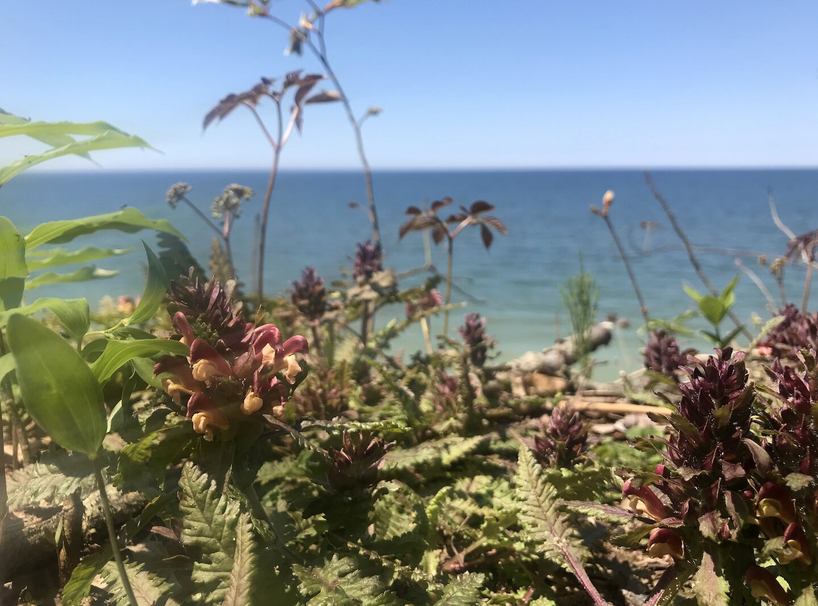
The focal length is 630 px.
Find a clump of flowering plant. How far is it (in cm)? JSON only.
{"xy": [225, 360], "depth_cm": 20.2}
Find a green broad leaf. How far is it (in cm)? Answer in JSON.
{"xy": [97, 224], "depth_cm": 25.4}
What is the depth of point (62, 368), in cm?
16.5
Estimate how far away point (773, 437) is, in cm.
18.4
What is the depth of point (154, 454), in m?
0.198
